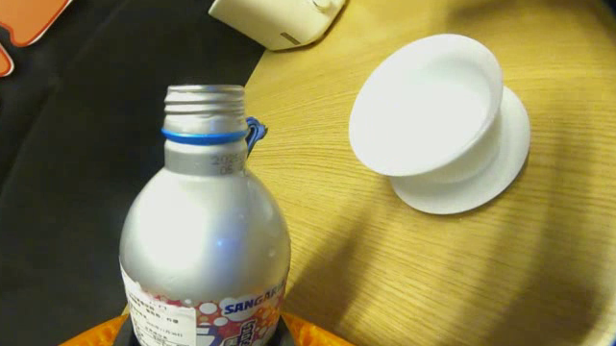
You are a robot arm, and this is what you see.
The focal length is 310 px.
Of the spot at pixel column 317, row 116 and the spot at pixel column 174, row 189, which has the smaller depth?
spot at pixel column 174, row 189
If I'm looking through this camera, how far away is the spot at pixel column 216, row 286 (centimeters)? Just the number.
8.0
I'd like the distance from the camera to the spot at pixel column 15, row 56. I need it in centimeters. Just the number.
29.6
